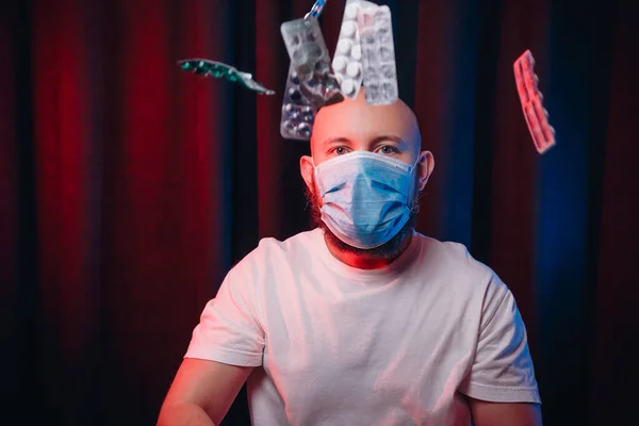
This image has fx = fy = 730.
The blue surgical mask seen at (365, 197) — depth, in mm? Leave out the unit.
925
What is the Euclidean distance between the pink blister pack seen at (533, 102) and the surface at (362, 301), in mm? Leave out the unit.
381
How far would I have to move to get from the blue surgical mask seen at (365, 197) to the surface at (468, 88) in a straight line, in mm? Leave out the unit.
338
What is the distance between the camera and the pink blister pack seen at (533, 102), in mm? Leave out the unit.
1054
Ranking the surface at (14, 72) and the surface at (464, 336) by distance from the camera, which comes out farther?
surface at (14, 72)
